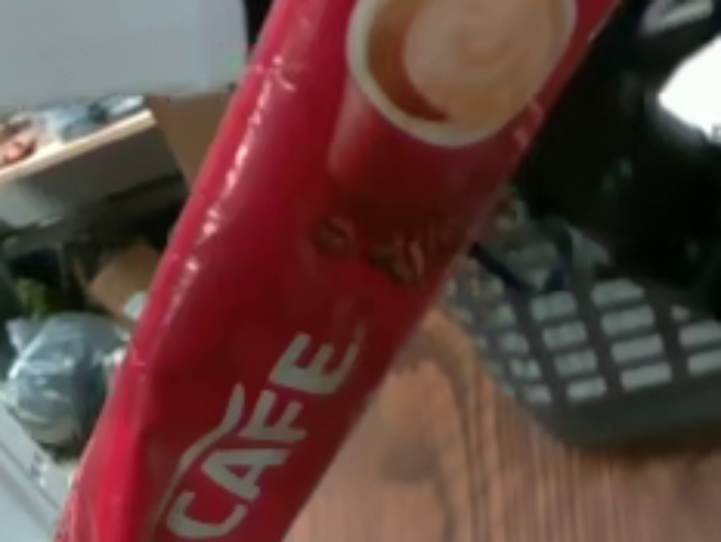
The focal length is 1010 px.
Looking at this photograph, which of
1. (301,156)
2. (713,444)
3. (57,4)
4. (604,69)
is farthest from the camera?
(713,444)

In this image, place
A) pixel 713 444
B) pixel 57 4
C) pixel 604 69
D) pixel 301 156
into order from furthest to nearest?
pixel 713 444 → pixel 604 69 → pixel 57 4 → pixel 301 156

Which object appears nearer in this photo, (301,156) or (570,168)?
(301,156)

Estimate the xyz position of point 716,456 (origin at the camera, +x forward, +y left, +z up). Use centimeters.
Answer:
(64.8, -19.8, -10.7)

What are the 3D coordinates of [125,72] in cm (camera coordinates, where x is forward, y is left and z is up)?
(33.9, 8.1, 6.9)

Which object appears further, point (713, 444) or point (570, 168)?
point (713, 444)

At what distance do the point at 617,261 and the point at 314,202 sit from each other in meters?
0.341

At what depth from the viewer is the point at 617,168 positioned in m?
0.388

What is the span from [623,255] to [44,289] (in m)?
2.251

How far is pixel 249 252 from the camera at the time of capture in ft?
0.279

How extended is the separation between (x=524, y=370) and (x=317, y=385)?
56.9 centimetres

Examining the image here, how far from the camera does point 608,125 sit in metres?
0.384

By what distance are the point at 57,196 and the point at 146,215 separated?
253 millimetres

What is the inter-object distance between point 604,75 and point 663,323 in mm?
268

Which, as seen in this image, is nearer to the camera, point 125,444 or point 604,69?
point 125,444

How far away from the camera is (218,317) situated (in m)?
0.087

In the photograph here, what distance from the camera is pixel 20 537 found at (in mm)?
415

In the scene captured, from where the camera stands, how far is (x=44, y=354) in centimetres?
212.9

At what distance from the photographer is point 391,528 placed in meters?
0.681

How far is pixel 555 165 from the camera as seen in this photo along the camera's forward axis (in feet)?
1.259

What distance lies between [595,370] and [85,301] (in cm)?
190.7

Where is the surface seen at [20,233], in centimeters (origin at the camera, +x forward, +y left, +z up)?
(246.2, 86.5, 9.4)

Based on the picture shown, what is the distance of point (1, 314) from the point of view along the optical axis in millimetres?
2446
